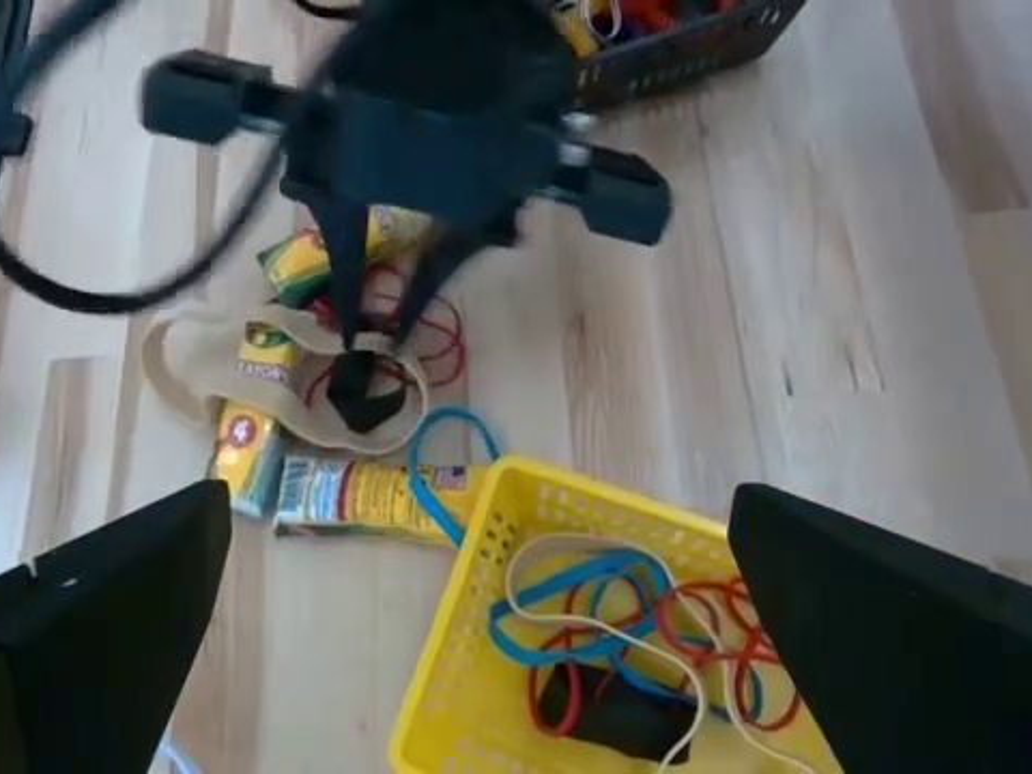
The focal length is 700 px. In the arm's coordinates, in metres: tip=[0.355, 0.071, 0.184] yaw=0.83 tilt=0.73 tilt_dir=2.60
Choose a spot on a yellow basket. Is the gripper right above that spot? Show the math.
Yellow basket: at (463, 732)
Where the gripper would land: (525, 593)
Offset right in the picture: about -0.026 m
Offset up in the picture: about -0.051 m
Picture right, in the arm's axes = (cos(yaw), sin(yaw)) = (cos(0.83), sin(0.83)) = (0.675, 0.738)
Picture up, in the arm's axes = (-sin(yaw), cos(yaw)) = (-0.738, 0.675)
Move = offset right * picture right + offset up * picture up = -0.026 * (0.675, 0.738) + (-0.051) * (-0.738, 0.675) = (0.020, -0.054) m
New position = tip + move = (0.355, 0.071) + (0.020, -0.054) = (0.375, 0.017) m
Length of the move = sqrt(0.020^2 + (-0.054)^2) = 0.058 m
Lined up (within 0.02 m)? 0.058 >= 0.02, so no
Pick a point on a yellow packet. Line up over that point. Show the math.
Yellow packet: at (342, 497)
Where the gripper would land: (525, 593)
Offset right in the picture: about -0.073 m
Offset up in the picture: about 0.038 m
Picture right, in the arm's axes = (cos(yaw), sin(yaw)) = (cos(0.83), sin(0.83)) = (0.675, 0.738)
Picture up, in the arm's axes = (-sin(yaw), cos(yaw)) = (-0.738, 0.675)
Move = offset right * picture right + offset up * picture up = -0.073 * (0.675, 0.738) + 0.038 * (-0.738, 0.675) = (-0.077, -0.028) m
New position = tip + move = (0.355, 0.071) + (-0.077, -0.028) = (0.278, 0.043) m
Length of the move = sqrt((-0.077)^2 + (-0.028)^2) = 0.082 m
Lined up before moving (within 0.02 m)? 0.082 >= 0.02, so no
